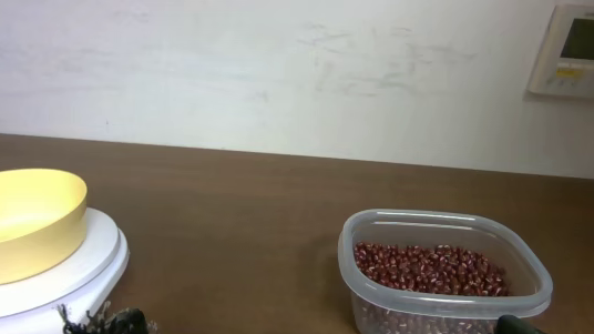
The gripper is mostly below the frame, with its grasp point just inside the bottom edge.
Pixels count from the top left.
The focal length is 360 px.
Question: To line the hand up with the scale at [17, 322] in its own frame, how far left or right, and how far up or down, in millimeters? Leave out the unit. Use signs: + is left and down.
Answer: (225, 120)

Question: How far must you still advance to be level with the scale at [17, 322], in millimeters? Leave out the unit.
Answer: 127

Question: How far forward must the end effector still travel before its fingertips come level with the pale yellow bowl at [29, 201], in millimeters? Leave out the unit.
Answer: 228

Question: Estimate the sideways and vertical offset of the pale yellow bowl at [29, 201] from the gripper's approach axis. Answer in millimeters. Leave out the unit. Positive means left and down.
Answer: (275, 69)

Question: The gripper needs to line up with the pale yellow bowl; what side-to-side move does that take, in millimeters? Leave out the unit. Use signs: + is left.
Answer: 275

